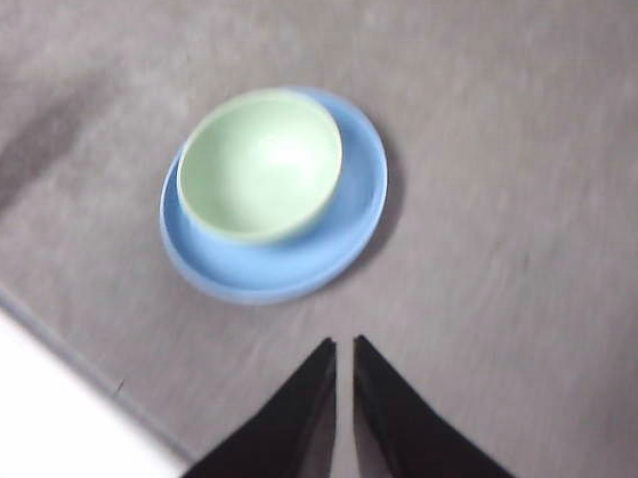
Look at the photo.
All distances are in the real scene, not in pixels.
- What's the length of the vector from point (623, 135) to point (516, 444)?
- About 0.270 m.
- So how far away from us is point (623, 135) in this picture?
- About 0.424 m.
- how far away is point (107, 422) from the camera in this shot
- About 0.412 m.
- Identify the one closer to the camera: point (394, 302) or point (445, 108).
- Point (394, 302).
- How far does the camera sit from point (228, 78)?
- About 0.549 m.
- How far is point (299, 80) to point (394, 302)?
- About 0.259 m.
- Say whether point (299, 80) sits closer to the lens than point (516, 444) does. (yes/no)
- No.
